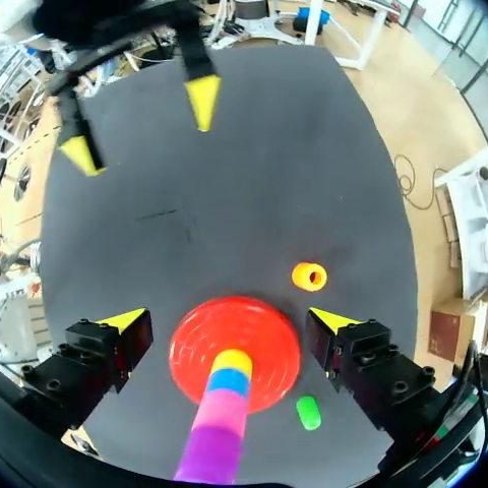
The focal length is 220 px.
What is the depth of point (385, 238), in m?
0.25
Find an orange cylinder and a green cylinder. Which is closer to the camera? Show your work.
Orange cylinder: pixel (310, 275), depth ≈ 22.7 cm
Green cylinder: pixel (307, 412), depth ≈ 20.4 cm
Depths: 20.4 < 22.7
Closer to the camera: green cylinder
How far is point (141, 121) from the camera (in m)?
0.31
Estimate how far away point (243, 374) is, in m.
0.19
